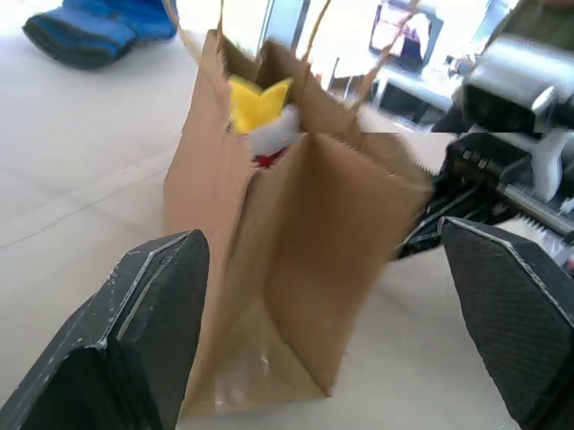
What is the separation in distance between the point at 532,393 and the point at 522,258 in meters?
0.03

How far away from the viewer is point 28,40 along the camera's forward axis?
1.565 feet

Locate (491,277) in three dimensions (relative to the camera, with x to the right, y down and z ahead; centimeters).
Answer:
(4.5, 1.4, 7.6)

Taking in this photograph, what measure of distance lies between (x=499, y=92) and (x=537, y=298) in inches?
5.13

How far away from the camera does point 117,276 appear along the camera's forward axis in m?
0.07

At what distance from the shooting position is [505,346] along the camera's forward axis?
0.235ft

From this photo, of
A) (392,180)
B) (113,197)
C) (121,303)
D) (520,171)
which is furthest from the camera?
(113,197)

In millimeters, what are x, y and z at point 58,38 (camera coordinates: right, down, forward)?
(-295, -229, 456)

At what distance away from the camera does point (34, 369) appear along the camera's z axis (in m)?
0.05

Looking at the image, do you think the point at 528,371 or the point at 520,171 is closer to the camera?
the point at 528,371

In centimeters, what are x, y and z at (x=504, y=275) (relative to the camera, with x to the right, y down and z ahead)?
(4.5, 1.3, 7.2)

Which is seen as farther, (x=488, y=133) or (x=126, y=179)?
(x=126, y=179)

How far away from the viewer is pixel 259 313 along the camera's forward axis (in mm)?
218

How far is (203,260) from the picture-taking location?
9.3cm

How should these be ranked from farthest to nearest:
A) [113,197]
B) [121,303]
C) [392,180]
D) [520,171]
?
[113,197] > [520,171] > [392,180] > [121,303]

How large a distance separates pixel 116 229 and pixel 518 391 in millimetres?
257

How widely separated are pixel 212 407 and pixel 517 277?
6.42 inches

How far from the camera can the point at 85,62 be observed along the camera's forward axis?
1.516ft

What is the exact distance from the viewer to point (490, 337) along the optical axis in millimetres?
77

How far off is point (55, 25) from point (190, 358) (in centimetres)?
54.3

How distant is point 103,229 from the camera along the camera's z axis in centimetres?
25.6

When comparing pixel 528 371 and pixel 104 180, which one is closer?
pixel 528 371

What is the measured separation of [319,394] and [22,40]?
57.1cm
